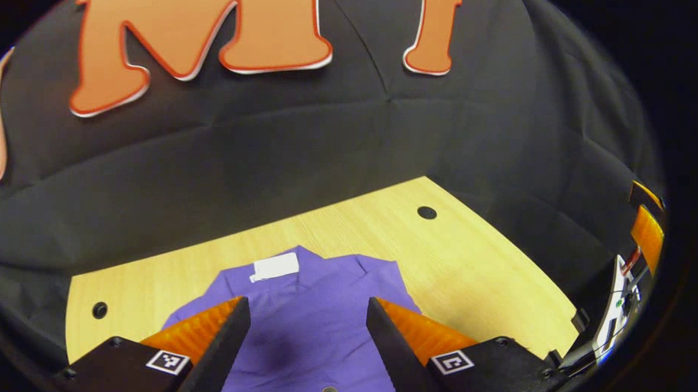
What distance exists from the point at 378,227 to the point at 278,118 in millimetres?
382

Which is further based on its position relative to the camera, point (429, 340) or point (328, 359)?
point (328, 359)

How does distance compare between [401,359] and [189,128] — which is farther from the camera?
[189,128]

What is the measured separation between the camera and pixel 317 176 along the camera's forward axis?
19.15 inches

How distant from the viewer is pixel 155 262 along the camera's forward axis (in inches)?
15.74

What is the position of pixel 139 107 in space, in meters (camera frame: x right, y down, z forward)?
(-0.255, -0.139, 0.195)

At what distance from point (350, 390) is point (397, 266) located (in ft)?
0.968

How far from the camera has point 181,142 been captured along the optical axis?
0.271 m

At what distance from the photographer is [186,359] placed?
53mm

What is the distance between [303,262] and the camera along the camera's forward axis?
46.7 centimetres

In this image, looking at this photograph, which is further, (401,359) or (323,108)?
(323,108)

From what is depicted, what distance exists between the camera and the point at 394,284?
0.427m

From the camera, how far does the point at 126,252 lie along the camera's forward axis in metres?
0.338

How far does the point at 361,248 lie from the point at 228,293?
307mm

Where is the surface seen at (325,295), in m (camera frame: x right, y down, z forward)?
(-0.037, 0.204, 0.397)

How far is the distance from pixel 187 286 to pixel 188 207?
19.6cm

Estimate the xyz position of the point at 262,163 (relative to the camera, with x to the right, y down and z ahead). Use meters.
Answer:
(-0.145, -0.064, 0.385)

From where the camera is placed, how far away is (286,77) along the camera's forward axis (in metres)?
0.291

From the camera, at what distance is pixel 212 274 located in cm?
41.5

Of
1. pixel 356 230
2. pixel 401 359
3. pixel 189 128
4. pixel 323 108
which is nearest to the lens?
pixel 401 359

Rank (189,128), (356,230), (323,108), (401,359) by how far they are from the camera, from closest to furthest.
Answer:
(401,359) < (189,128) < (323,108) < (356,230)

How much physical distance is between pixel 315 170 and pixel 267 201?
0.406ft

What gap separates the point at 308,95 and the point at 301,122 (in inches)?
2.16
